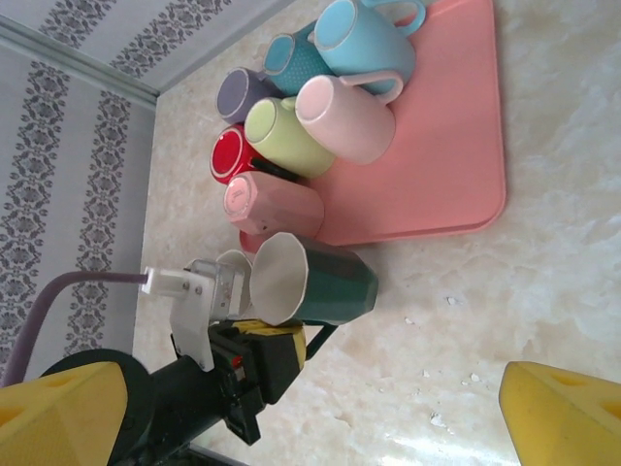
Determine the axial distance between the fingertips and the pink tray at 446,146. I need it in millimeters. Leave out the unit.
336
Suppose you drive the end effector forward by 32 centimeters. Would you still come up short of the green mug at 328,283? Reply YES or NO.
NO
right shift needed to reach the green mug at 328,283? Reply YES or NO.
YES
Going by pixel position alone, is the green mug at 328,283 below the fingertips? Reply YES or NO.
NO
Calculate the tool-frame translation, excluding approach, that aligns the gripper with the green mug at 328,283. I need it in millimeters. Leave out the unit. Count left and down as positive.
(-16, 114)
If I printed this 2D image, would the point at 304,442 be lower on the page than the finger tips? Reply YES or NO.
YES
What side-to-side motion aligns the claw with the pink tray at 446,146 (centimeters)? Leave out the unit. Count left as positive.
-14.5
